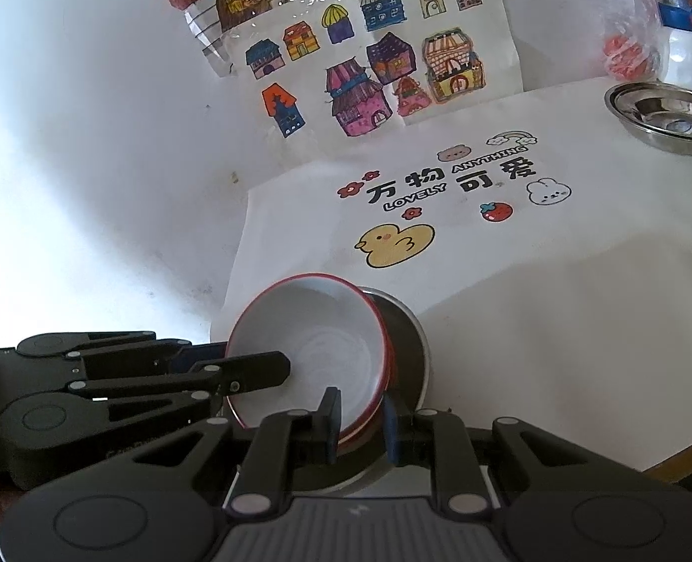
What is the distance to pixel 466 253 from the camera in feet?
0.896

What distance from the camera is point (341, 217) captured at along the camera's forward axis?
15.12 inches

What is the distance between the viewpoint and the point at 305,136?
0.503 metres

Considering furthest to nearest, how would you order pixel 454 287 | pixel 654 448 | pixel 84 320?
pixel 84 320 → pixel 454 287 → pixel 654 448

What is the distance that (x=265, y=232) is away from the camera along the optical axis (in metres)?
0.433

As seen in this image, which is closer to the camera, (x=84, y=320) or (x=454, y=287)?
(x=454, y=287)

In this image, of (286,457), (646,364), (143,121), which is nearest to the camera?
(286,457)

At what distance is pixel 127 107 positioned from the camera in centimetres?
44.0

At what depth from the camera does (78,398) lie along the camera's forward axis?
10.9cm

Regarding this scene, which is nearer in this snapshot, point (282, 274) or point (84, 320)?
point (282, 274)

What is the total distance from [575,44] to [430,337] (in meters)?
0.505

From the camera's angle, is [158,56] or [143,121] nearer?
[158,56]

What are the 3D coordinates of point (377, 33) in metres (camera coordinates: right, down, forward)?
(0.037, -0.325, 0.401)

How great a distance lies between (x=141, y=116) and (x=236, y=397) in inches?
19.27

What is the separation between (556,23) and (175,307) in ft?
2.821

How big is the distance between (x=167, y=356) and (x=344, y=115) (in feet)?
1.375

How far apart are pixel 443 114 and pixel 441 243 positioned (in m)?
0.282

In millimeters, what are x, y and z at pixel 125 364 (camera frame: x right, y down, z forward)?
(-114, 40, 162)

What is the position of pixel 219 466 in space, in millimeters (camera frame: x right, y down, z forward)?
(-29, 41, 72)

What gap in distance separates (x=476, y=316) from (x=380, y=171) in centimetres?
24.6

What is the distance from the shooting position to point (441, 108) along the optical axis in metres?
0.472

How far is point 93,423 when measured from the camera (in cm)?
9.7

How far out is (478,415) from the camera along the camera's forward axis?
184 mm
